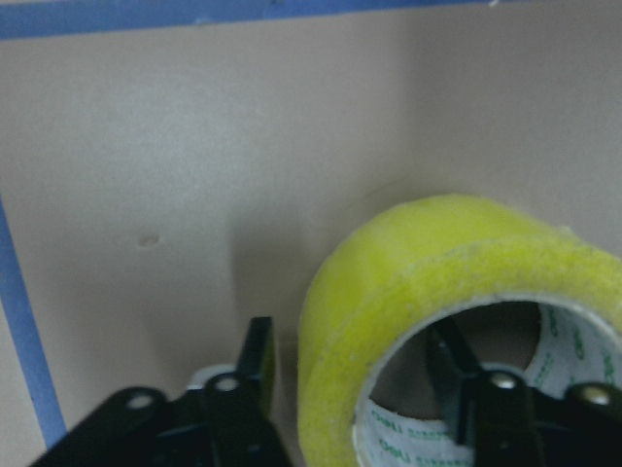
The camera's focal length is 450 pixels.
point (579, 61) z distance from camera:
6in
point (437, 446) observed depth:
7in
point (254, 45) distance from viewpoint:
6in
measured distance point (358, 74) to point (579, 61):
3in
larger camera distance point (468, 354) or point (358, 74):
point (358, 74)
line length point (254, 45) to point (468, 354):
5in
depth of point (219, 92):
6in
